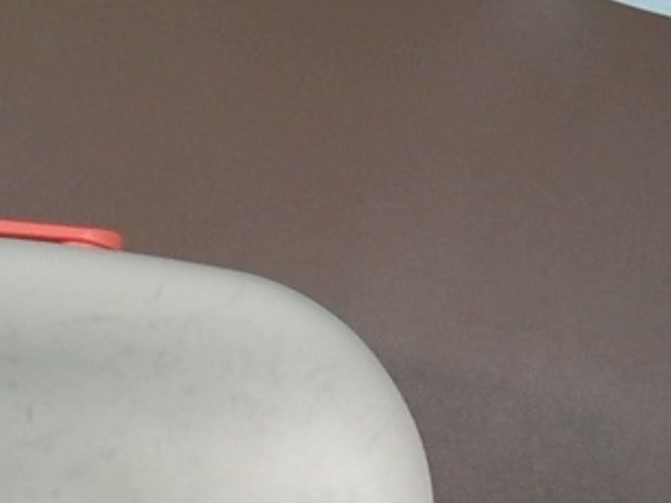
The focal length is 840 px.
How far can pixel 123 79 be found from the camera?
38.0cm

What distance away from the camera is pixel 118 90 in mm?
379

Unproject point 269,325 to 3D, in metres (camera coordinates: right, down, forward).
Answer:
(-0.015, 0.016, 0.182)

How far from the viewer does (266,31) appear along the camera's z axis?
0.388 metres

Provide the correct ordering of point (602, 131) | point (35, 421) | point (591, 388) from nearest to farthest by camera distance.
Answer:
1. point (35, 421)
2. point (591, 388)
3. point (602, 131)

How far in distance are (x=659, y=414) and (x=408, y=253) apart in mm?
128

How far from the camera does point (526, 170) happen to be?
0.380 m

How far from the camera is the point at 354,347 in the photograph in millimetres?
189

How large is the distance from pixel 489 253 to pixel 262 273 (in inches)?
3.91

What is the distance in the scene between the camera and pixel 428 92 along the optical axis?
1.264 ft

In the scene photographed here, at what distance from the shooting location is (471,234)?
0.373 metres

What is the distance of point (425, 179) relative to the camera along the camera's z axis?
37.7 cm

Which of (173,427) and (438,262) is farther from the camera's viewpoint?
(438,262)

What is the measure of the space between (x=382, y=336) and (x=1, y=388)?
21.3cm

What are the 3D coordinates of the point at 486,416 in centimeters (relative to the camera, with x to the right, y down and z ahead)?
(6.4, 7.1, 35.7)

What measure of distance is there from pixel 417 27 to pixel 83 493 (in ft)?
0.937

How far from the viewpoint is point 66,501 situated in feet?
0.536

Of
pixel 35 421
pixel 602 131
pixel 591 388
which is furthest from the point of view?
pixel 602 131

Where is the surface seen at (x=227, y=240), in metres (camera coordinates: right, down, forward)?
(-0.047, -0.004, 0.368)

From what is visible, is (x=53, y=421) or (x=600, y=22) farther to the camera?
(x=600, y=22)

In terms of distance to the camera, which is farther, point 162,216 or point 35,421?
point 162,216

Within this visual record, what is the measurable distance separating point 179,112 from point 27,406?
230mm

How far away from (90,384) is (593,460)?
0.253m
